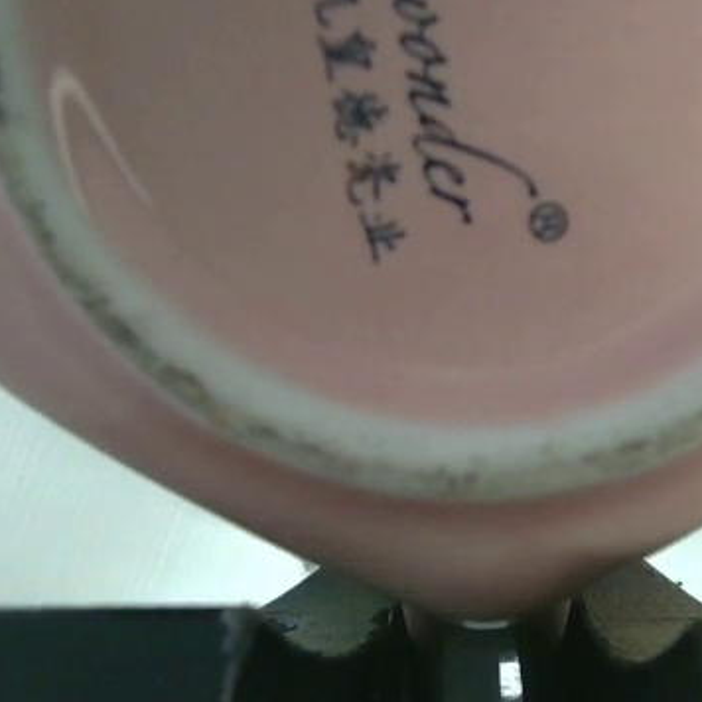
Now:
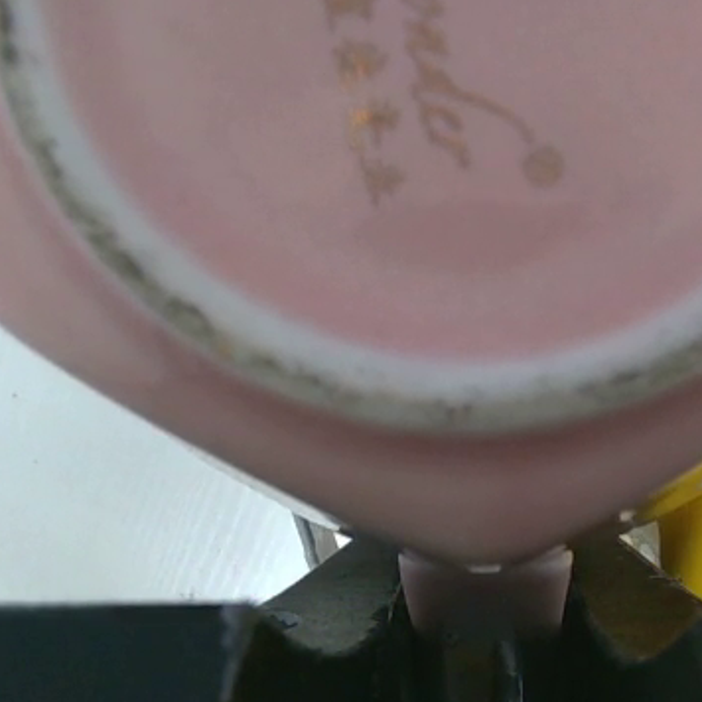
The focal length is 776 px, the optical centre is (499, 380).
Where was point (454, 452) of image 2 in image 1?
moved
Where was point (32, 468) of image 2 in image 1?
[29, 514]
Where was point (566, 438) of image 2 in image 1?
moved
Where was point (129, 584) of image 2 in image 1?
[89, 591]
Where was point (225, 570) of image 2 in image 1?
[157, 572]
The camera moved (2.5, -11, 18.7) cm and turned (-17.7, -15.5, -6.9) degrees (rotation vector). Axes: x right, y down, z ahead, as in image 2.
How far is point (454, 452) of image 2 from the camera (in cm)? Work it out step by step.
In image 1: it moved, so can't triangulate
Estimated depth ≈ 6.2 cm
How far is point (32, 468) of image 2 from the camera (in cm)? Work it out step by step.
In image 1: (29, 514)
Lens distortion: small
Without the rotation = (29, 514) rotated by (17.7, 15.5, 6.9) degrees = (283, 230)
Parallax in x = 283 − 32 = 251 px
Pixels from centre = 283 − 499 = -216 px
Depth = (focal length × move right − pixels from centre × move ahead) / parallax = (776 × 2.5 − (-216) × 18.7) / 251 = (1940 − (-4039.2)) / 251 = 5979.2 / 251 = 23.8 cm
